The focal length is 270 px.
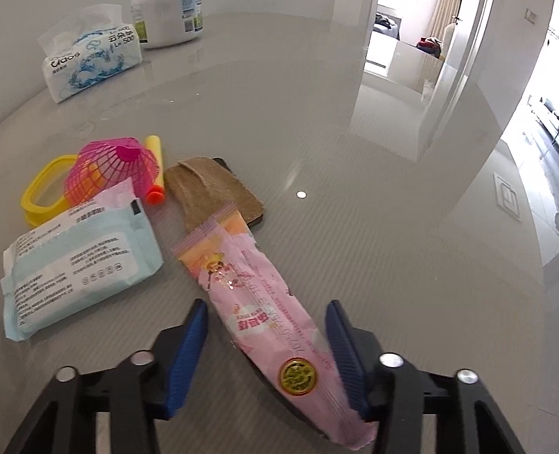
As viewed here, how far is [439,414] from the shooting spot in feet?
0.192

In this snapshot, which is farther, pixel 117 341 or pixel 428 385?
pixel 117 341

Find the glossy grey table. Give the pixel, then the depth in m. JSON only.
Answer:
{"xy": [352, 167], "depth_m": 0.198}

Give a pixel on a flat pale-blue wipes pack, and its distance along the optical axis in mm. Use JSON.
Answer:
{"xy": [81, 263], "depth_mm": 113}

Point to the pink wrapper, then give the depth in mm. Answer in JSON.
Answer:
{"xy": [265, 320], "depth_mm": 104}

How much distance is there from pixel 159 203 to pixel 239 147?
8.0cm

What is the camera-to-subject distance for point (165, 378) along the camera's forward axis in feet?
0.211

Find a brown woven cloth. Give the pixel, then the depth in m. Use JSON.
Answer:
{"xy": [212, 193], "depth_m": 0.159}

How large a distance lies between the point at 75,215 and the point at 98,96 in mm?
264

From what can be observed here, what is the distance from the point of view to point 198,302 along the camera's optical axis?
4.31 inches

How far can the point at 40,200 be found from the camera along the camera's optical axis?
0.486ft

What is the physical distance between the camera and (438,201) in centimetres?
18.6

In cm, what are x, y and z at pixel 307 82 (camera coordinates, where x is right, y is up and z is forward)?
(3.6, 17.7, 29.6)

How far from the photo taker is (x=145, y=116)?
0.765 ft

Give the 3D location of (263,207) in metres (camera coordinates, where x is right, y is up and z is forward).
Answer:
(-0.010, 0.012, 0.161)

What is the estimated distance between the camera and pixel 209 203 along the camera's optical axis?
154mm

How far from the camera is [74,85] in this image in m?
0.278

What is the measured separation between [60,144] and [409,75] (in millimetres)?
531

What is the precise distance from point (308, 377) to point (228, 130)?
0.642 feet

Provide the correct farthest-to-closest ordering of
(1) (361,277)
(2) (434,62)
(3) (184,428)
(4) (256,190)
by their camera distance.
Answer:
(2) (434,62)
(4) (256,190)
(1) (361,277)
(3) (184,428)

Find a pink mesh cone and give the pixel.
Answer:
(112,171)

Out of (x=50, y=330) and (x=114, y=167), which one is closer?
(x=50, y=330)
